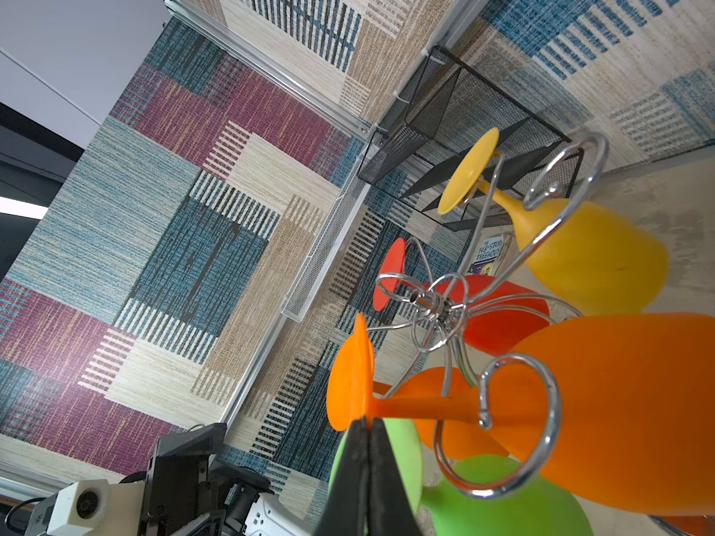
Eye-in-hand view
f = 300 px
The depth at the spot at (382, 445) is 8.0 cm.
The camera is separated from the spot at (34, 297) by 67.5 cm.
The camera sees the spot at (70, 315) at a depth of 69.1 cm.
The straight-line distance between the spot at (70, 315) and the spot at (34, 297) is 7.5 cm.
Weighing the spot at (523, 40) against the spot at (321, 447) for camera distance, the nearer is the spot at (523, 40).
The depth at the spot at (610, 240) is 23.0 cm.
In camera coordinates, the spot at (93, 211) has a depth of 69.9 cm.
